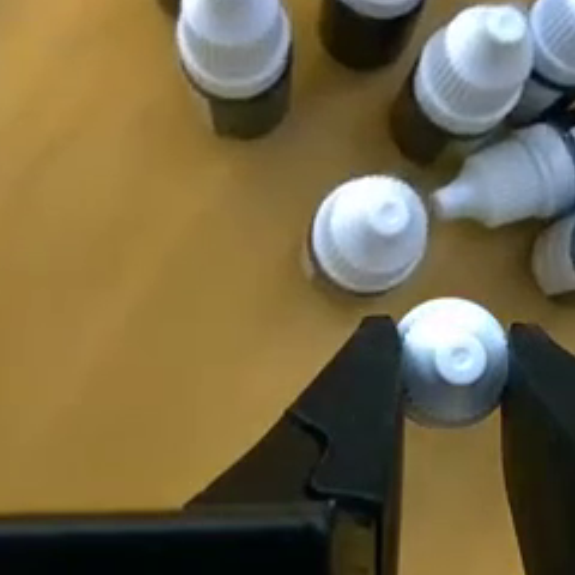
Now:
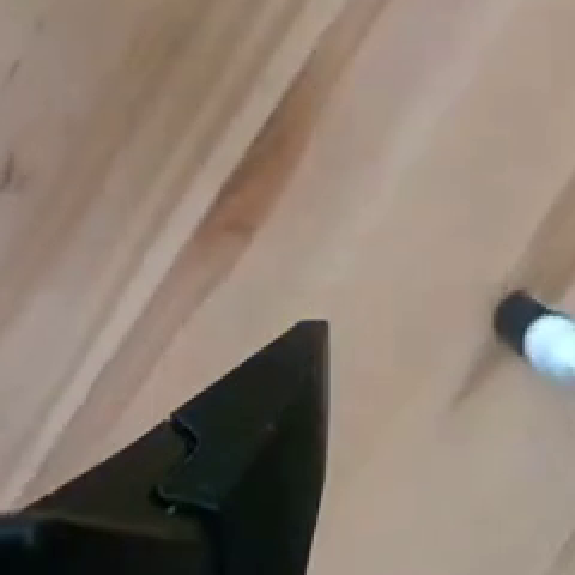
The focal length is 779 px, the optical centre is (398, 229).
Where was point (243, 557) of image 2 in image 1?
on the gripper
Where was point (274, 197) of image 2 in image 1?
out of view
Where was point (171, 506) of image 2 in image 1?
on the gripper
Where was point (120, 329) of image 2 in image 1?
out of view
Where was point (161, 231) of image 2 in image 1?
out of view
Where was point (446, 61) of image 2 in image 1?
out of view
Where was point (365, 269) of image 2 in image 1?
out of view
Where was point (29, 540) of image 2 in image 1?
on the gripper
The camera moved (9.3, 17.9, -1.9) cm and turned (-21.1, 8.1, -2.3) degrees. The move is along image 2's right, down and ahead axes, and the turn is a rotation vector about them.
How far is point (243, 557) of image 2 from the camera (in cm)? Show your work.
In image 1: it moves with the camera, so can't triangulate
Depth ≈ 6.4 cm
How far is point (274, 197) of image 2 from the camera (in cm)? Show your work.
In image 1: out of view, so can't triangulate
Depth ≈ 23.1 cm
